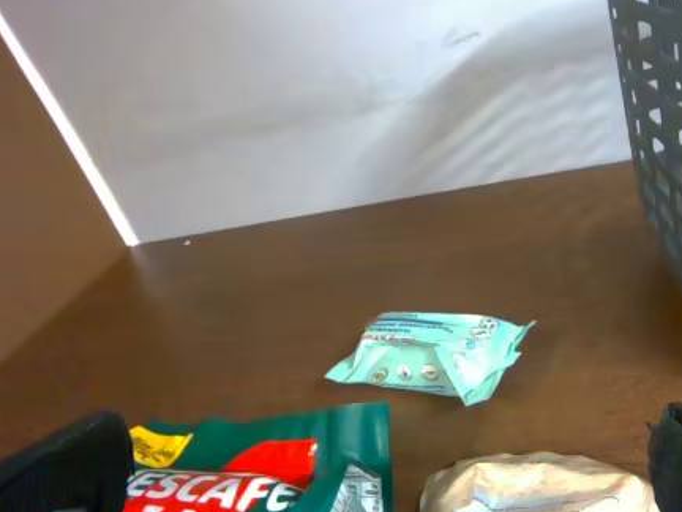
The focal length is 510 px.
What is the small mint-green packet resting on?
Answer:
A brown surface
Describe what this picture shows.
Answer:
A mint-green packet, a green and red Nescafe pouch and a crumpled beige item lie on a brown surface near a pale wall, with a dark perforated basket at the right and dark gripper tips at the lower edges.
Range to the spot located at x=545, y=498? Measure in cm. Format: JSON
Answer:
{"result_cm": 21.8}
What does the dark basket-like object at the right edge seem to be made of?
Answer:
It seems to be made of plastic with holes in it.
